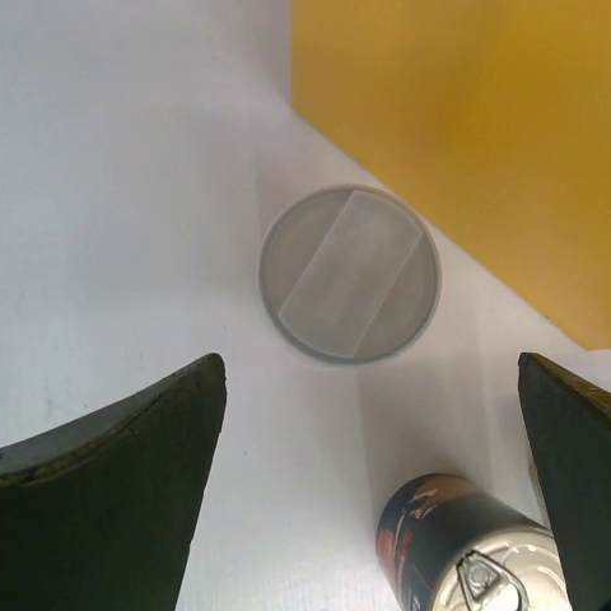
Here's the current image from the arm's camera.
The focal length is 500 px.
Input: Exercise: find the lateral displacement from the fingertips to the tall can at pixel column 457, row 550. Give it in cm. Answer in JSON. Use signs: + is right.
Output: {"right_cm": 3.2}
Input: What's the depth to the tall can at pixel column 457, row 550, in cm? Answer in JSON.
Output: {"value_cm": 18.7}
